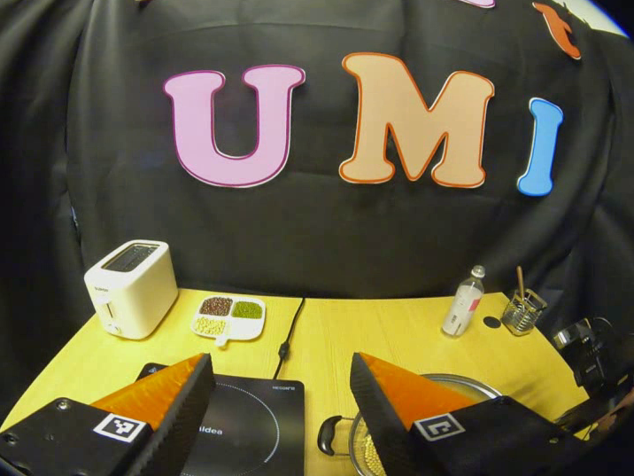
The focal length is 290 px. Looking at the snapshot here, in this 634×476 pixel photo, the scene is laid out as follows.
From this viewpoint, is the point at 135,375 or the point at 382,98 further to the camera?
the point at 382,98

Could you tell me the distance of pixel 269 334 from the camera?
0.549 m

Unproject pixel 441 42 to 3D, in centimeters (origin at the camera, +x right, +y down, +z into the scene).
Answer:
(29.3, -47.6, 43.1)

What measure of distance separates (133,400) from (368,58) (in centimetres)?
62.4

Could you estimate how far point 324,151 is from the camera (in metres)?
0.537

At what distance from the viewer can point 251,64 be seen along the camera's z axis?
45.8cm

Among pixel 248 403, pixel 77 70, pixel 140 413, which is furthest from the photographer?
pixel 77 70

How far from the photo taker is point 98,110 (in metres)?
0.459

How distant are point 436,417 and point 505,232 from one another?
0.727 meters

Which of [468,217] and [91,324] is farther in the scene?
[468,217]

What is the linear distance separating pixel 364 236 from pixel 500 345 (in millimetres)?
450

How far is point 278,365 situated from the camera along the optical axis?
45.5 cm

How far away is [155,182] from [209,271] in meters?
0.278

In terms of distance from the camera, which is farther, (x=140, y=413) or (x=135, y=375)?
(x=135, y=375)

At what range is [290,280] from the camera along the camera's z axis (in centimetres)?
67.0

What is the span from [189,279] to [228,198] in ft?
0.883

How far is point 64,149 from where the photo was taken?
18.43 inches

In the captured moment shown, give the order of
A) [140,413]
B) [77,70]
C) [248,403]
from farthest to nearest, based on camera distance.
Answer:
[77,70], [248,403], [140,413]

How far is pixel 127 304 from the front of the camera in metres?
0.412

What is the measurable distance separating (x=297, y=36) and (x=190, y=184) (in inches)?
16.97

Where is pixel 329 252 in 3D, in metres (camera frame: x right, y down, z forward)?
(0.030, 0.036, 0.638)

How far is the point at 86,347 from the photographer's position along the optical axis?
38.0 cm

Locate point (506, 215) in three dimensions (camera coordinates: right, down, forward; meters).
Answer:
(0.492, -0.060, 0.608)
